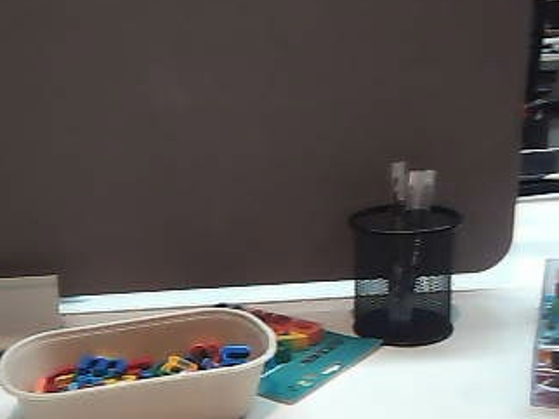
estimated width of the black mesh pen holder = 0.078 m
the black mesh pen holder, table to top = 0.092 m
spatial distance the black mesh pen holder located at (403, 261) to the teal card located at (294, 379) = 0.136 m
